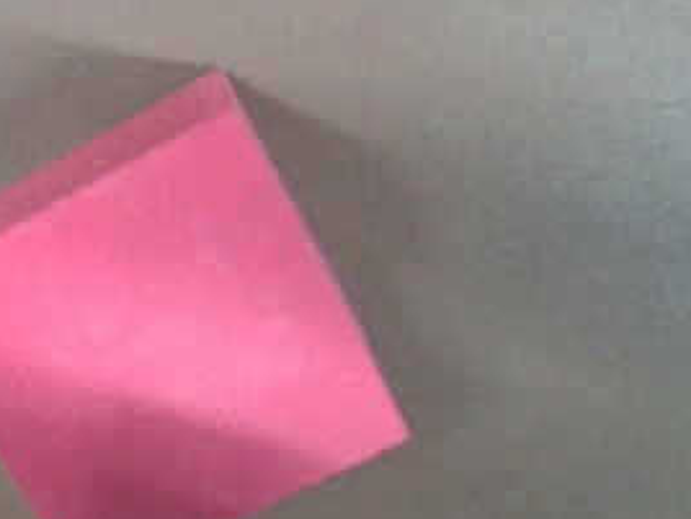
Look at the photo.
Does the point seen at (150,324) or pixel (671,73) sit farther from the camera?

pixel (671,73)

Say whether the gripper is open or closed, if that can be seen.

No gripper is visible in the photo, so it can't be told.

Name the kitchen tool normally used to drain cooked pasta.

A colander

how far apart pixel (671,73) and pixel (313,94)
Use inches.

2.8 inches

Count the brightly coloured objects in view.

One

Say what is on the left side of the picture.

A pink, straight-edged object

